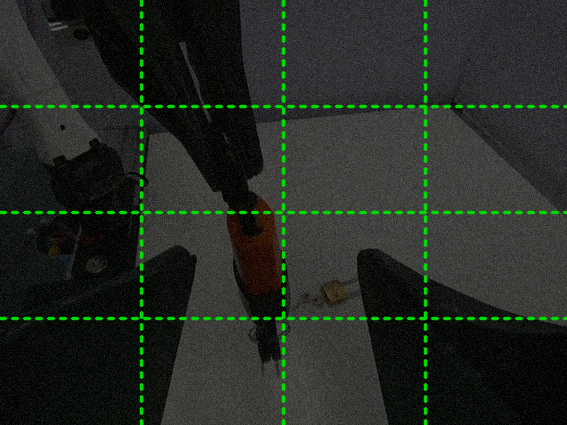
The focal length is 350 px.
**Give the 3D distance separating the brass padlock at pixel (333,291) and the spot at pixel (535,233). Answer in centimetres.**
approx. 35.0 cm

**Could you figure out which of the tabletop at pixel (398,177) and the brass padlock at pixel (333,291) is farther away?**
the tabletop

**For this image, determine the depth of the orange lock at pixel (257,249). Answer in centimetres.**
approx. 13.4 cm

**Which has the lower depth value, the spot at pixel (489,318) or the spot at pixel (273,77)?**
the spot at pixel (489,318)

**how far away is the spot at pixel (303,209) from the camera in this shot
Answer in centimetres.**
approx. 58.4 cm

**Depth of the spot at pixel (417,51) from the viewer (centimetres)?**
approx. 76.6 cm

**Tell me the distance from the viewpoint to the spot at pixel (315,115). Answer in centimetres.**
approx. 83.4 cm

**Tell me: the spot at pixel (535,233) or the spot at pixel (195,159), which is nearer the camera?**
the spot at pixel (195,159)

